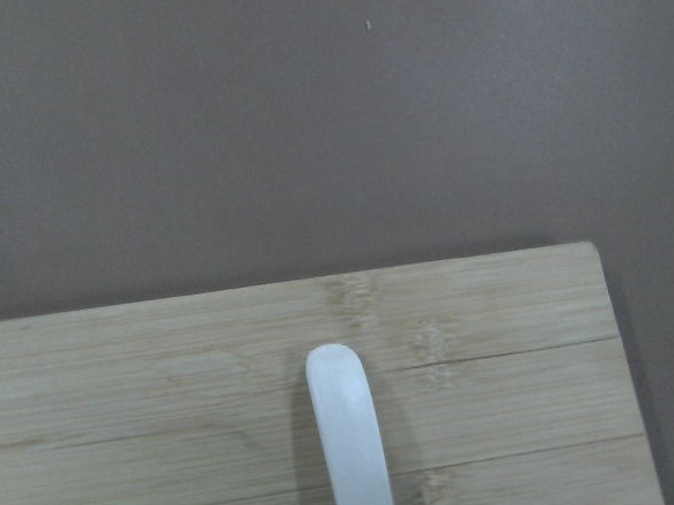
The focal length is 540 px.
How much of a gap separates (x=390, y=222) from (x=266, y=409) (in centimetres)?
8.0

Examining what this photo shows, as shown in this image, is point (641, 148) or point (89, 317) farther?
point (641, 148)

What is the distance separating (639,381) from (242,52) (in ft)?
0.634

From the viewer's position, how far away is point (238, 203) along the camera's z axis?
0.655 ft

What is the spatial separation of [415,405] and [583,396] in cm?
5.4

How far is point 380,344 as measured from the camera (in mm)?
172

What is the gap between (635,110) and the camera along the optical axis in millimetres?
213

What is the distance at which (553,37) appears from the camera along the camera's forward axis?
22.1 cm

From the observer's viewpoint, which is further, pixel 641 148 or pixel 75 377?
pixel 641 148

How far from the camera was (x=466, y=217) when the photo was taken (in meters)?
0.200

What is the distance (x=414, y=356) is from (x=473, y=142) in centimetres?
8.9

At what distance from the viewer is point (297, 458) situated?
0.536ft

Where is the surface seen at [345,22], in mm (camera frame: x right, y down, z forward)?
(3, -94, 220)

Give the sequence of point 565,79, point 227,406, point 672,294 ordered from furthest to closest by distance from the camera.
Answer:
point 565,79
point 672,294
point 227,406

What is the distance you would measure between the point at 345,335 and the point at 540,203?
92 mm

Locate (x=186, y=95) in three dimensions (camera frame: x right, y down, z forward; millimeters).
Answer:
(-58, -61, 210)

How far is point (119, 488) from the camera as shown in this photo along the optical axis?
0.160 metres

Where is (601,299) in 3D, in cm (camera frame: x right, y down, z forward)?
(8.9, 1.6, 17.9)

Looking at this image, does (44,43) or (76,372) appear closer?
(76,372)

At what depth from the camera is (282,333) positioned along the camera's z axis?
0.173 meters

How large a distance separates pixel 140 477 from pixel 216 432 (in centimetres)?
2.5

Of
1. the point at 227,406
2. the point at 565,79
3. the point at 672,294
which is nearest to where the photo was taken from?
the point at 227,406

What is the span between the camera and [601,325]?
0.579 ft
